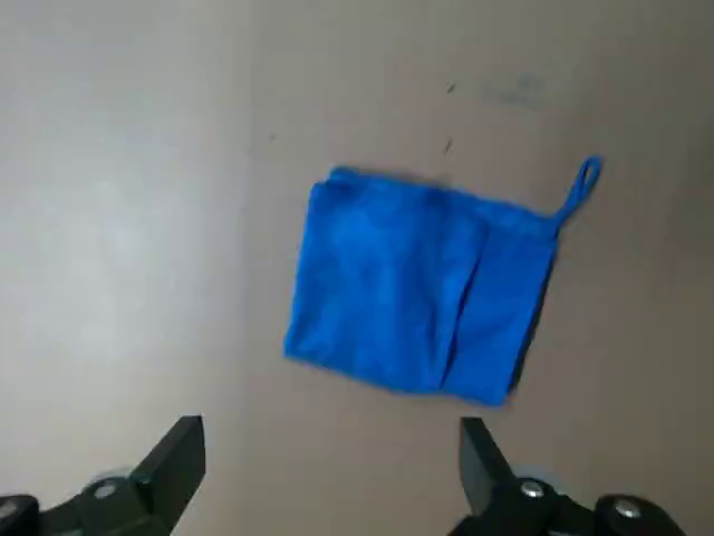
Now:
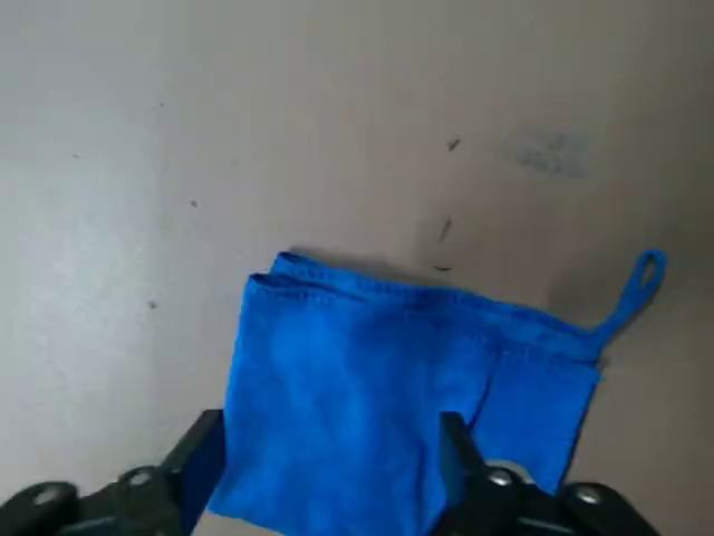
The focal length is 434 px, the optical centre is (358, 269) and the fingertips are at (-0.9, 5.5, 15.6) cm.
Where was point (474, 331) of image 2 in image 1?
[469, 218]
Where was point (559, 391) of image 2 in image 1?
[528, 259]
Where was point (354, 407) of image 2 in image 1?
[385, 274]
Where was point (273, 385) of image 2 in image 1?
[330, 262]
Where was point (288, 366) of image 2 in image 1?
[340, 247]
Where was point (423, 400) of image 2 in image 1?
[434, 269]
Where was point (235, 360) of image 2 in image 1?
[304, 244]
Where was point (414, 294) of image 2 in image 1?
[427, 193]
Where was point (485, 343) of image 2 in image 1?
[477, 227]
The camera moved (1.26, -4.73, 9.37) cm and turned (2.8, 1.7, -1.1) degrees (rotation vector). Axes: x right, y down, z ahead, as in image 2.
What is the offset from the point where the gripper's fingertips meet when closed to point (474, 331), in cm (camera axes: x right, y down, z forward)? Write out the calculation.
Match in image 1: (469, 218)
Lens distortion: small
Without the rotation = (469, 218) rotated by (-2.8, -1.7, 1.1) degrees = (456, 242)
Shift in y = 242 - 331 = -89 px
Pixels from centre = 242 - 269 = -27 px
Depth = (focal length · move down - pixels from centre · move ahead) / shift = (434 · (-4.73) - (-27) · 9.37) / (-89) = (-2052.82 - (-252.99)) / (-89) = -1799.83 / (-89) = 20.2 cm
Right of the camera = (x - centre x) · depth / focal length = (474 - 358) · 20.2 / 434 = 5.4 cm
Down from the camera = (y - centre y) · depth / focal length = (331 - 269) · 20.2 / 434 = 2.9 cm
Offset = (right, down, depth) - fingertips = (5.4, 2.9, 20.2) - (-0.9, 5.5, 15.6) = (6.3, -2.6, 4.6) cm
Would closing now pinch that exact spot? no
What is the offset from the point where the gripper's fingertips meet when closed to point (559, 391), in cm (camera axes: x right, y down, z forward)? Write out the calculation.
Match in image 1: (528, 259)
Lens distortion: small
Without the rotation = (528, 259) rotated by (-2.8, -1.7, 1.1) degrees = (513, 283)
Shift in y = 283 - 391 = -108 px
Pixels from centre = 283 - 269 = 14 px
Depth = (focal length · move down - pixels from centre · move ahead) / shift = (434 · (-4.73) - 14 · 9.37) / (-108) = (-2052.82 - 131.18) / (-108) = -2184 / (-108) = 20.2 cm
Right of the camera = (x - centre x) · depth / focal length = (559 - 358) · 20.2 / 434 = 9.4 cm
Down from the camera = (y - centre y) · depth / focal length = (391 - 269) · 20.2 / 434 = 5.7 cm
Offset = (right, down, depth) - fingertips = (9.4, 5.7, 20.2) - (-0.9, 5.5, 15.6) = (10.3, 0.2, 4.6) cm
Would closing now pinch that exact spot? no
